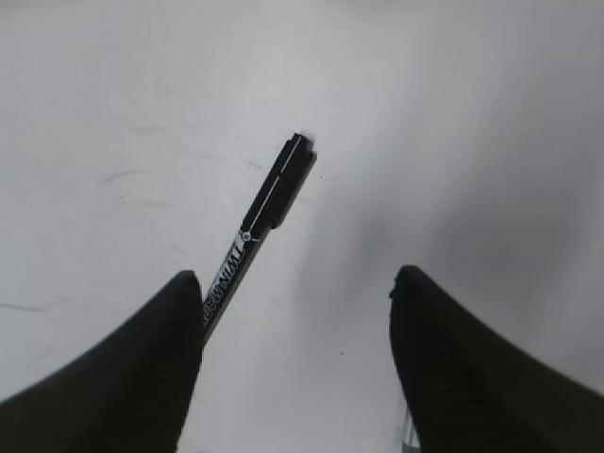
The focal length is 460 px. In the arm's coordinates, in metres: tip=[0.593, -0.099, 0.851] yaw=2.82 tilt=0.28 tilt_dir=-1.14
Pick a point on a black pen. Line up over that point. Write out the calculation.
Black pen: pixel (284, 181)
Spot straight below the gripper: (326, 238)
Gap right in the picture: about -0.016 m
Gap up in the picture: about 0.023 m
Picture right, in the arm's axes = (cos(yaw), sin(yaw)) = (cos(2.82), sin(2.82)) = (-0.949, 0.316)
Picture up, in the arm's axes = (-sin(yaw), cos(yaw)) = (-0.316, -0.949)
Move = gap right * picture right + gap up * picture up = -0.016 * (-0.949, 0.316) + 0.023 * (-0.316, -0.949) = (0.008, -0.027) m
New position = tip + move = (0.593, -0.099) + (0.008, -0.027) = (0.601, -0.126) m
Length of the move = sqrt(0.008^2 + (-0.027)^2) = 0.028 m
Lined up to begin with (within 0.02 m)? 0.028 >= 0.02, so no
